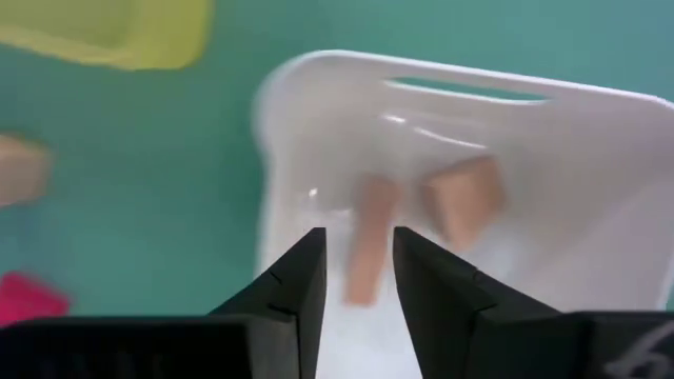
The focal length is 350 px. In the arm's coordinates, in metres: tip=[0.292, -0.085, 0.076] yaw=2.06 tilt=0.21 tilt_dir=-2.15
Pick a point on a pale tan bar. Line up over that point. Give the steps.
Pale tan bar: at (368, 247)
Where the gripper would land: (369, 206)
Gap right in the picture ~ -0.001 m
Gap up in the picture ~ -0.021 m
Picture right, in the arm's axes = (cos(yaw), sin(yaw)) = (cos(2.06), sin(2.06)) = (-0.470, 0.883)
Picture up, in the arm's axes = (-sin(yaw), cos(yaw)) = (-0.883, -0.470)
Move = gap right * picture right + gap up * picture up = -0.001 * (-0.470, 0.883) + (-0.021) * (-0.883, -0.470) = (0.019, 0.009) m
Target = tip + move = (0.292, -0.085) + (0.019, 0.009) = (0.311, -0.076) m
Length of the move = sqrt(0.019**2 + 0.009**2) = 0.021 m
Lined up to begin with (within 0.02 m)? 0.021 >= 0.02, so no
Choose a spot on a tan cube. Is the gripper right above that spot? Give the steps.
Tan cube: at (463, 200)
Where the gripper would land: (369, 206)
Gap right in the picture ~ 0.042 m
Gap up in the picture ~ 0.005 m
Picture right, in the arm's axes = (cos(yaw), sin(yaw)) = (cos(2.06), sin(2.06)) = (-0.470, 0.883)
Picture up, in the arm's axes = (-sin(yaw), cos(yaw)) = (-0.883, -0.470)
Move = gap right * picture right + gap up * picture up = 0.042 * (-0.470, 0.883) + 0.005 * (-0.883, -0.470) = (-0.024, 0.035) m
Target = tip + move = (0.292, -0.085) + (-0.024, 0.035) = (0.268, -0.050) m
Length of the move = sqrt((-0.024)**2 + 0.035**2) = 0.042 m
Lined up (within 0.02 m)? 0.042 >= 0.02, so no
